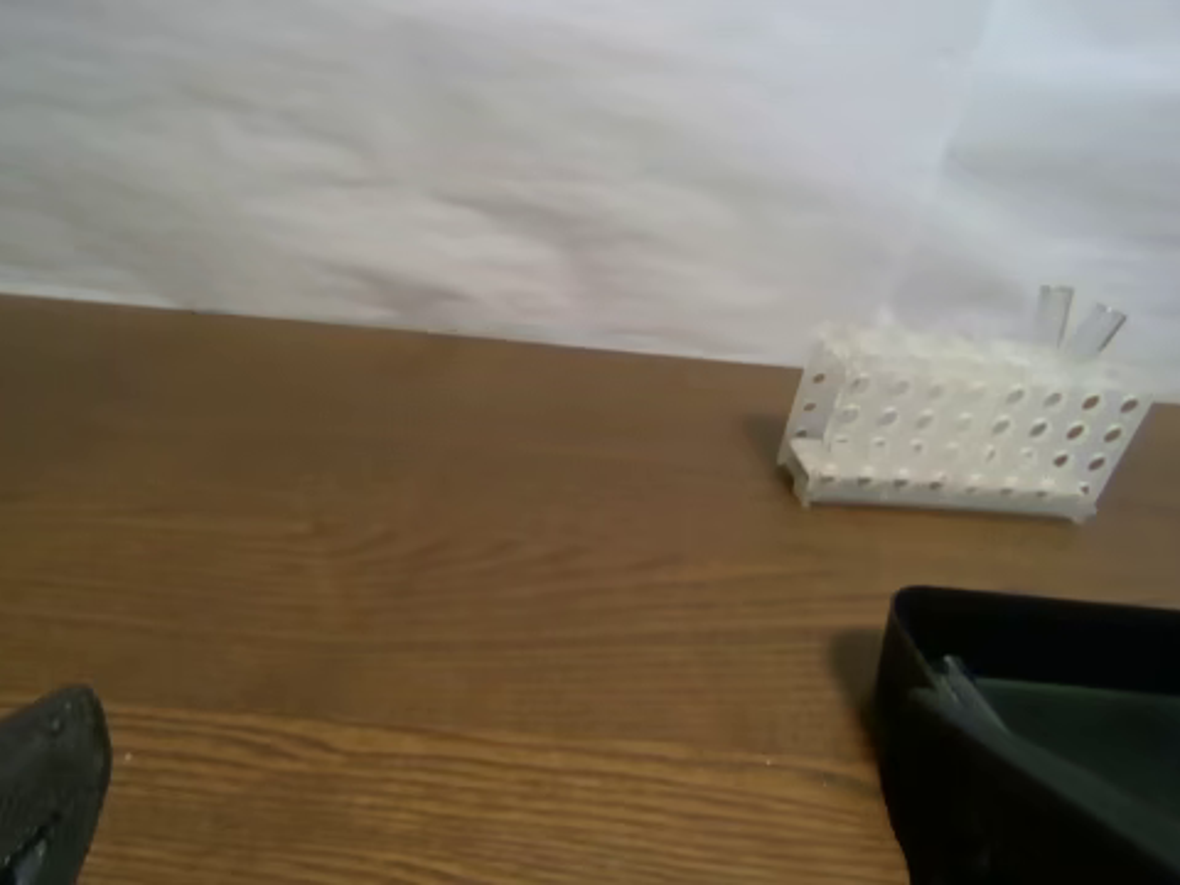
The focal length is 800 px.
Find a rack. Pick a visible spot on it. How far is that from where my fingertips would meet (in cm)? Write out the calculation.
Where the fingertips would meet: at (491, 739), depth ≈ 9.6 cm
Rack: at (962, 424), depth ≈ 44.8 cm
Forward = object depth − fingertip depth = 44.8 − 9.6 = 35.2 cm
Right of the fingertips ≈ 26.7 cm
Down from the fingertips ≈ -4.7 cm
Distance = √(forward² + right² + down²) = √(35.2² + 26.7² + (-4.7)²) = 44.4 cm
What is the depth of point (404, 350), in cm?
60.7
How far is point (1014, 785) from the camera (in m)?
0.073
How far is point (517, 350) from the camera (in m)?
0.624
